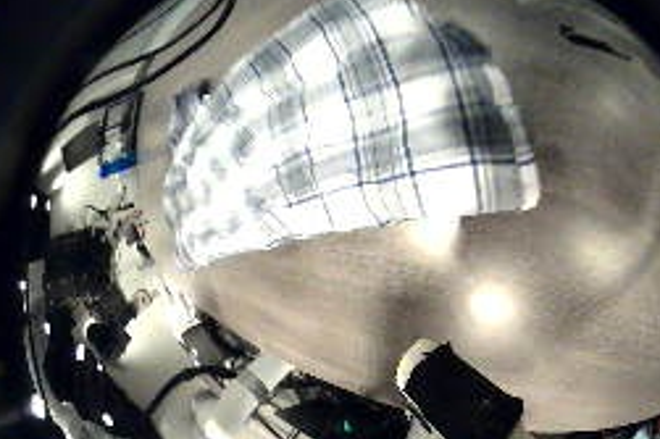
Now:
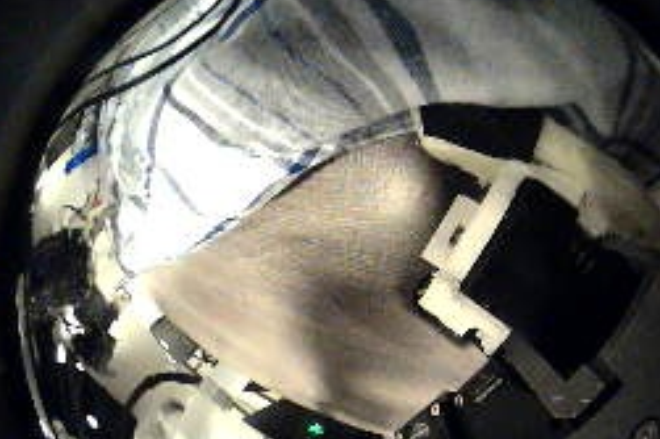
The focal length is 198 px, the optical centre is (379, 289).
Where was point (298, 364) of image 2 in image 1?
[350, 327]
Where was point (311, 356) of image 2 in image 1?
[364, 315]
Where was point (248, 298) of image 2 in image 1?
[322, 271]
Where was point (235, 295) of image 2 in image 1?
[310, 271]
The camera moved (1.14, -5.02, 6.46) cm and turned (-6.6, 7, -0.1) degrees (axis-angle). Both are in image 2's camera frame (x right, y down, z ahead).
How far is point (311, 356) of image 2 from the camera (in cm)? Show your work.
Match in image 1: (364, 315)
Lens distortion: small
Without the rotation = (364, 315) rotated by (6.6, -7, 0.1) degrees = (340, 292)
Shift in y = 292 - 356 = -64 px
Pixels from centre = 292 - 289 = 3 px
Depth = (focal length × move down - pixels from centre × move ahead) / shift = (198 × (-5.02) - 3 × 6.46) / (-64) = (-993.96 - 19.38) / (-64) = -1013.34 / (-64) = 15.8 cm
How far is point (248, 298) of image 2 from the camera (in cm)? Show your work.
Match in image 1: (322, 271)
Lens distortion: too large to triangulate
Depth by eye ≈ 13.2 cm
